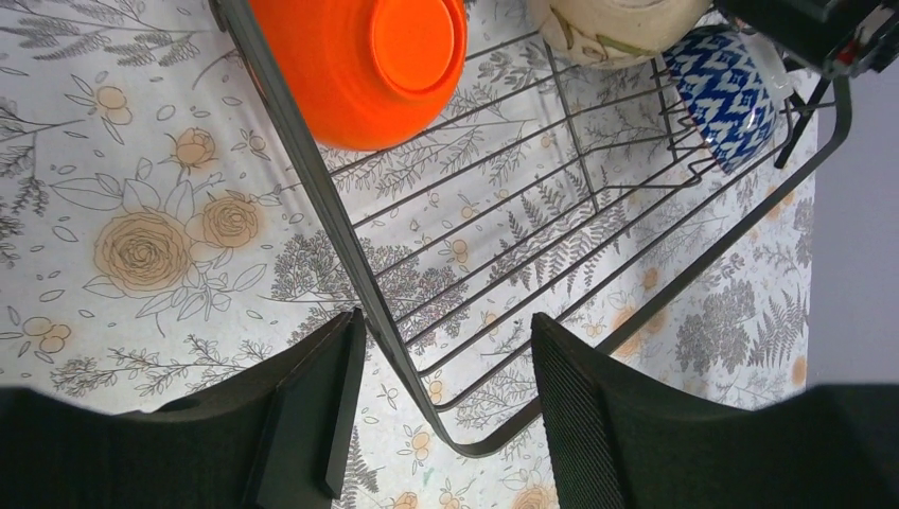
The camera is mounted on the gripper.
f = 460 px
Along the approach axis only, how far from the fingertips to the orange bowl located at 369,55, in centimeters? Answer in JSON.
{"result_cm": 10.1}

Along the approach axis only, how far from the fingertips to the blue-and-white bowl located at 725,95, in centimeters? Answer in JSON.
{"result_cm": 18.9}

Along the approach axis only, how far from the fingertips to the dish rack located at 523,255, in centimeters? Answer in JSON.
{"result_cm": 14.0}

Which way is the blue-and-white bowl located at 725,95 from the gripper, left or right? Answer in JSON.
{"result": "right"}

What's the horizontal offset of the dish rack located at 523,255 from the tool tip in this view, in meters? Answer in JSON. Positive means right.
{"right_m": 0.055}

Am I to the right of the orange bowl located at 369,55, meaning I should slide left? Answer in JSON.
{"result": true}

